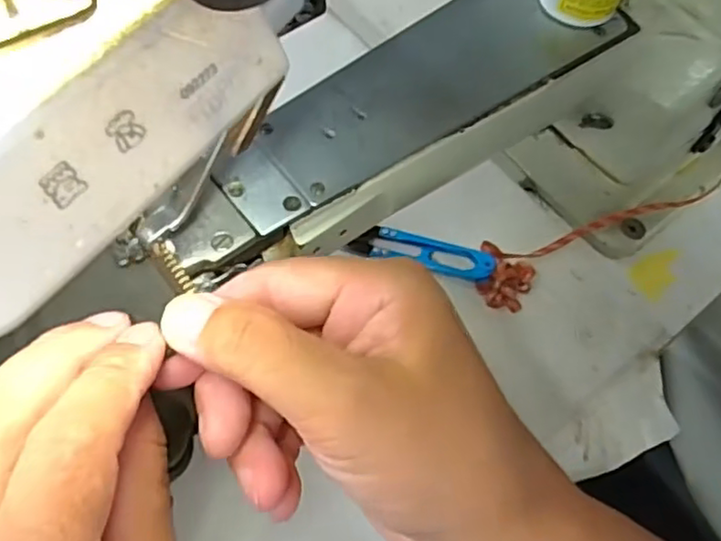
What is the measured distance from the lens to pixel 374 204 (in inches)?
10.07

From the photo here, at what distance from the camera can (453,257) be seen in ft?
1.240

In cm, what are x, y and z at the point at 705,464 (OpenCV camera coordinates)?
(37.8, 21.2, 71.0)

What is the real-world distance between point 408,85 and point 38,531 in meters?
0.193

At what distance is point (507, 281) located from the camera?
1.167ft

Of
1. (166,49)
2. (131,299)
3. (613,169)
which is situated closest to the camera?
(166,49)

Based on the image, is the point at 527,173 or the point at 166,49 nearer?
the point at 166,49

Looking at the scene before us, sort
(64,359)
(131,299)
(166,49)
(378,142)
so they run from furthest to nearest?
(378,142)
(131,299)
(64,359)
(166,49)

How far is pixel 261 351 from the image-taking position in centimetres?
18.7

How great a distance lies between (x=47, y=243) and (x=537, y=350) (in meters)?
0.293

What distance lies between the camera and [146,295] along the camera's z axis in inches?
8.52

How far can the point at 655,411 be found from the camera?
1.239 feet

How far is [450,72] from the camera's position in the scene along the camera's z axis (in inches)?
10.49

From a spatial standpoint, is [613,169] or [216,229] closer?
[216,229]

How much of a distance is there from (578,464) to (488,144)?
7.59 inches

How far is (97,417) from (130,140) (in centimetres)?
8.7

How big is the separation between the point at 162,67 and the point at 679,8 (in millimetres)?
262

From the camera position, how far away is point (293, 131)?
252 mm

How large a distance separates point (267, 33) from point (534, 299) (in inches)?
10.78

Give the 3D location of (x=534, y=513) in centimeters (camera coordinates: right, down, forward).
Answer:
(5.1, 7.1, 19.4)

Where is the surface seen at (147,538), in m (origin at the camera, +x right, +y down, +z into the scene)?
(-0.060, 0.076, 0.196)

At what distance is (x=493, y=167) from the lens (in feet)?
1.324

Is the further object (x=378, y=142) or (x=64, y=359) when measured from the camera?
(x=378, y=142)
